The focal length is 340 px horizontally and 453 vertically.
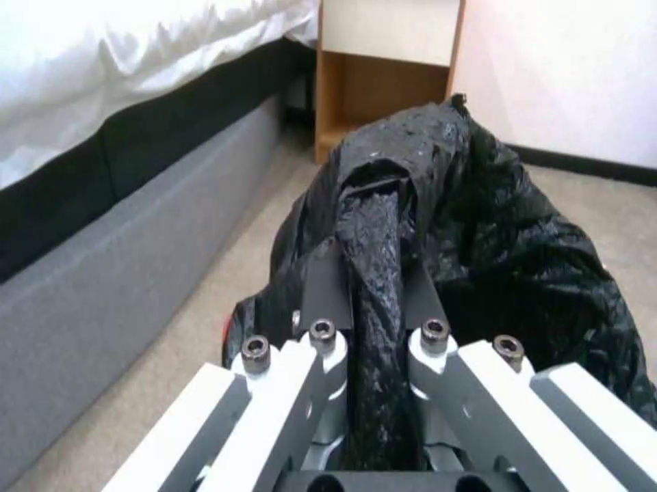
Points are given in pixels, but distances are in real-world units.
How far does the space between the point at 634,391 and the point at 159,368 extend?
57.8cm

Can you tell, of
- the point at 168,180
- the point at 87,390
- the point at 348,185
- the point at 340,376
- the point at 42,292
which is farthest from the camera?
the point at 168,180

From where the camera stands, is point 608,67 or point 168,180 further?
point 608,67

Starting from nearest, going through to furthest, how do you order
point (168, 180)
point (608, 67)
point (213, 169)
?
point (168, 180) → point (213, 169) → point (608, 67)

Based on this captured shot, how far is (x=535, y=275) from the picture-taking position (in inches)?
9.00

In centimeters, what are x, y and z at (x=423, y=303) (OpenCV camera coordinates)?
(2.9, 1.3, 10.5)

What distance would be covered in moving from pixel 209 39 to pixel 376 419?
59.4 cm

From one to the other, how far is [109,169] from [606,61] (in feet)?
4.518

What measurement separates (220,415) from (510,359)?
7.0cm

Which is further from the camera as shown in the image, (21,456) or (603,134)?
(603,134)

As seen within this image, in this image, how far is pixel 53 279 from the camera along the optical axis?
40.3 centimetres

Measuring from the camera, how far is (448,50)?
35.19 inches

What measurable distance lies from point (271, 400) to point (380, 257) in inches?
1.83

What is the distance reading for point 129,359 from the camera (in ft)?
1.748

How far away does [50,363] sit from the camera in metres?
0.419

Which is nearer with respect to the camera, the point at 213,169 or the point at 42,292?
the point at 42,292

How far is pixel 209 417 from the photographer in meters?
0.070

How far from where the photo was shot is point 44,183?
0.382 meters

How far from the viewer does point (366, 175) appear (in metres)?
0.116

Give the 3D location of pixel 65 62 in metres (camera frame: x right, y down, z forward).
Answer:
(-0.267, -0.141, 0.336)

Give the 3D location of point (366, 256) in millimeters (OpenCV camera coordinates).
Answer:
(11, 2, 103)

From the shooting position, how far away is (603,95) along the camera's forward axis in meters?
1.089

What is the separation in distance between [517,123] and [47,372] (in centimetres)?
136.7
